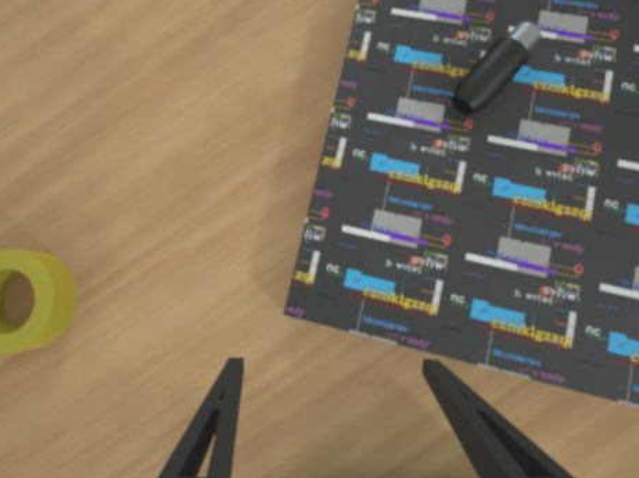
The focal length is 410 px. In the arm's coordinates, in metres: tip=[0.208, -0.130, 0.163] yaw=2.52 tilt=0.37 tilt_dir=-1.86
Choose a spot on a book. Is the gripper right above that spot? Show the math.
Book: at (527, 178)
Where the gripper would land: (330, 327)
Gap right in the picture ≈ 0.090 m
Gap up in the picture ≈ 0.070 m
Picture right, in the arm's axes = (cos(yaw), sin(yaw)) = (cos(2.52), sin(2.52)) = (-0.813, 0.582)
Picture up, in the arm's axes = (-sin(yaw), cos(yaw)) = (-0.582, -0.813)
Move = gap right × picture right + gap up × picture up = 0.090 × (-0.813, 0.582) + 0.070 × (-0.582, -0.813) = (-0.114, -0.005) m
Goal = tip + move = (0.208, -0.130) + (-0.114, -0.005) = (0.094, -0.135) m
Length of the move = √((-0.114)² + (-0.005)²) = 0.114 m
Lined up (within 0.02 m)? 0.114 ≥ 0.02, so no
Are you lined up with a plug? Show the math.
Plug: at (495, 68)
Where the gripper would land: (330, 327)
Gap right in the picture ≈ 0.072 m
Gap up in the picture ≈ 0.116 m
Picture right, in the arm's axes = (cos(yaw), sin(yaw)) = (cos(2.52), sin(2.52)) = (-0.813, 0.582)
Picture up, in the arm's axes = (-sin(yaw), cos(yaw)) = (-0.582, -0.813)
Move = gap right × picture right + gap up × picture up = 0.072 × (-0.813, 0.582) + 0.116 × (-0.582, -0.813) = (-0.126, -0.052) m
Goal = tip + move = (0.208, -0.130) + (-0.126, -0.052) = (0.082, -0.182) m
Length of the move = √((-0.126)² + (-0.052)²) = 0.136 m
Lined up (within 0.02 m)? 0.136 ≥ 0.02, so no
